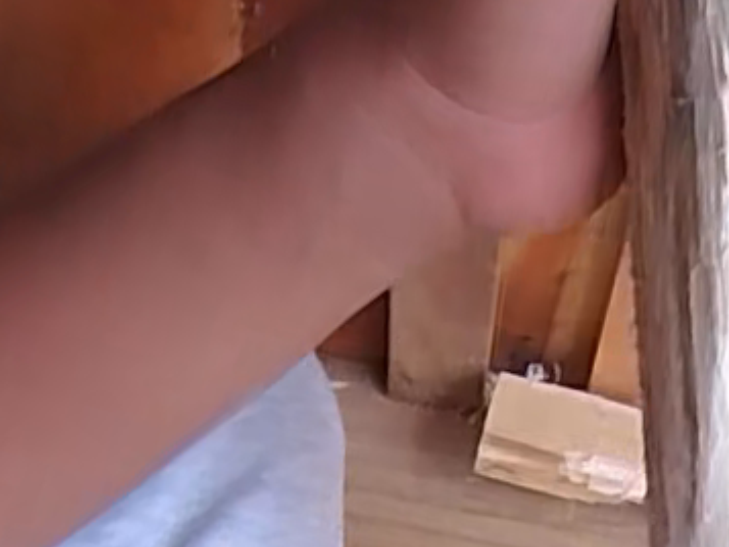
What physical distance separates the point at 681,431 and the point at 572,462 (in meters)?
0.311

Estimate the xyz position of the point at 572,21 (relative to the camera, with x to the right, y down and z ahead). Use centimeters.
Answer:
(3.3, -4.0, 19.2)

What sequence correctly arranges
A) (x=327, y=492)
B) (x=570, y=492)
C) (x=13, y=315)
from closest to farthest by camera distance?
(x=13, y=315) < (x=327, y=492) < (x=570, y=492)

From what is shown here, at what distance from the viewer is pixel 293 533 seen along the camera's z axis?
361mm

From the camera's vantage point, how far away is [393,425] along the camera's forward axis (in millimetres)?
602

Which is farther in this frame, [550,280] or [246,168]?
[550,280]

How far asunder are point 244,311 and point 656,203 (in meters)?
0.087

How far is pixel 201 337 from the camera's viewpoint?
251mm

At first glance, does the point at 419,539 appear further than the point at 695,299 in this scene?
Yes

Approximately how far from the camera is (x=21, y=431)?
268 millimetres

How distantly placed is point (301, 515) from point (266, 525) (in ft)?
0.046

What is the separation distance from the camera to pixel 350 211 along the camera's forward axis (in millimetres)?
229

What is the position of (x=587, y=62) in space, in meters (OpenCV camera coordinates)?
(0.037, -0.035, 0.202)

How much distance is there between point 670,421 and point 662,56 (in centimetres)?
7.3

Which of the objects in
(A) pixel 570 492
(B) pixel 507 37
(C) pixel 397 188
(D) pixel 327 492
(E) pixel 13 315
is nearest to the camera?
(B) pixel 507 37

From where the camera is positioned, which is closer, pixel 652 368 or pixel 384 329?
pixel 652 368

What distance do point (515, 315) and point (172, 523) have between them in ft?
0.888

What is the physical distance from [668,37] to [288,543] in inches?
8.56

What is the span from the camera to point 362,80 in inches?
8.26

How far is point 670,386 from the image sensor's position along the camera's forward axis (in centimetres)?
22.3

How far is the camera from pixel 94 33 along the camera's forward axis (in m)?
0.455

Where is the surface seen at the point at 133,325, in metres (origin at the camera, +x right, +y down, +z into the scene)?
(-0.049, 0.011, 0.253)

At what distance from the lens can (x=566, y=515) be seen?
563mm
